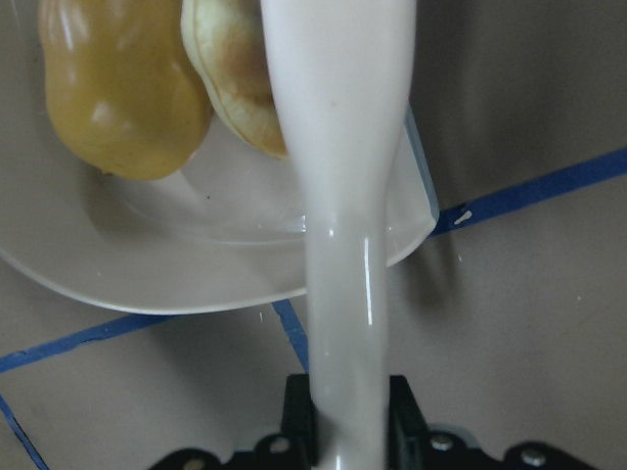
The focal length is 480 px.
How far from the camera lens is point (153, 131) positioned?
6.87 inches

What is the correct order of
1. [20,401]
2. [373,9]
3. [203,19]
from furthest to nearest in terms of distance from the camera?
[20,401] > [203,19] > [373,9]

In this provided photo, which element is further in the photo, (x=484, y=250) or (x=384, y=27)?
(x=484, y=250)

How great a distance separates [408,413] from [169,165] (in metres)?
0.12

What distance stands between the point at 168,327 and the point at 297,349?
0.248 feet

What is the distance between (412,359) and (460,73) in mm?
134

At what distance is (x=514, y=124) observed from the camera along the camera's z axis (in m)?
0.18

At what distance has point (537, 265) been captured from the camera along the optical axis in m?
0.20

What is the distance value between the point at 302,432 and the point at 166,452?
0.727 ft

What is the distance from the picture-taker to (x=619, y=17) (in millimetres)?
165

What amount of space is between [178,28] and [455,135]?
0.11 metres

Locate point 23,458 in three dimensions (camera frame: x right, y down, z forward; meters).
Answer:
(-0.215, 0.166, 0.348)

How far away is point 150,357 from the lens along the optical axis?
27.9 centimetres

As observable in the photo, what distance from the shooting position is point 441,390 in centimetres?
23.6

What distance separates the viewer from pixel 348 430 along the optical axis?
0.437 ft

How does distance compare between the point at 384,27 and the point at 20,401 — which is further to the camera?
the point at 20,401

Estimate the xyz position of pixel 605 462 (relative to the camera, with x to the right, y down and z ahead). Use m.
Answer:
(0.139, 0.109, 0.226)

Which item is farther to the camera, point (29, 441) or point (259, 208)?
point (29, 441)

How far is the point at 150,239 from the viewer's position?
0.23m

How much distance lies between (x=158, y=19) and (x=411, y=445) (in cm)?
15.5

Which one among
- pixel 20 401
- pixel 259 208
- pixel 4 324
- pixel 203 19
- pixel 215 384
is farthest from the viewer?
pixel 20 401

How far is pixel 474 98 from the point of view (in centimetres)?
18.6

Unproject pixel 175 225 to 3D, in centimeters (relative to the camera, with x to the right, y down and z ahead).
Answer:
(-6.7, -0.5, 23.1)
